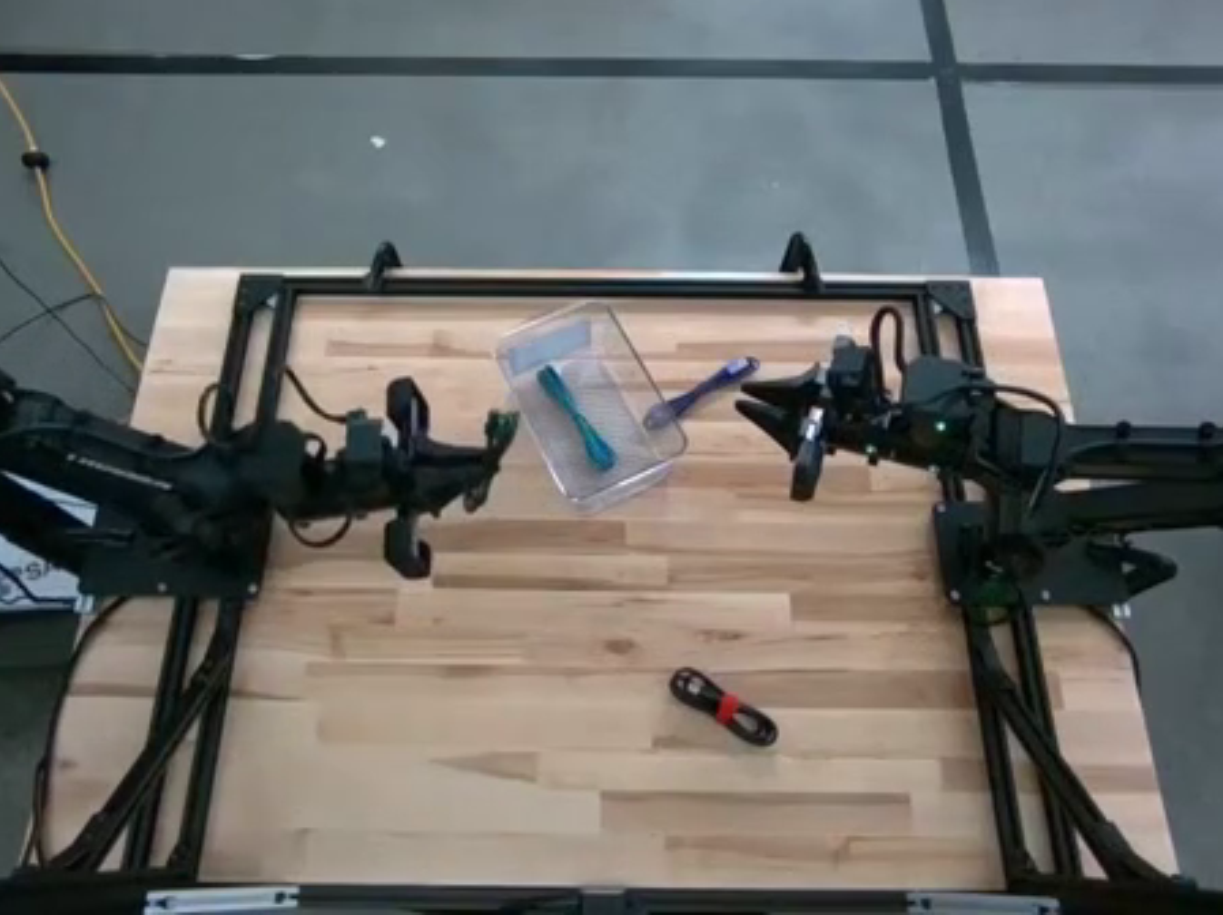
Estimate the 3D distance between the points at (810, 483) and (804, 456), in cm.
2.8
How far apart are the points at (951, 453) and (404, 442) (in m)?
0.505
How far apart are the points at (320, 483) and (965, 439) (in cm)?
58.1
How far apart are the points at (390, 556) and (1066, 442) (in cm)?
60.2
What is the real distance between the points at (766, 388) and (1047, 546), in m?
0.338
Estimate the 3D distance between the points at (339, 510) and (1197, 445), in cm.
74.9
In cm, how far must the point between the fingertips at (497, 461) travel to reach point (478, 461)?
1.8
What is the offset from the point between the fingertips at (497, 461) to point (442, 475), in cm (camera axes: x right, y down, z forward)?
-4.8, 1.2, -1.4
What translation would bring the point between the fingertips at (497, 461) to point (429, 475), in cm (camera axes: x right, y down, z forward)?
-6.0, 1.1, -2.0
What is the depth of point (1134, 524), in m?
0.834
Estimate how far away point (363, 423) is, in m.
0.753
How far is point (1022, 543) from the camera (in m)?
0.896
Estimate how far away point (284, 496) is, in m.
0.762
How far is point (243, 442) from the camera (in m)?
0.740
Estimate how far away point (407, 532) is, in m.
0.753
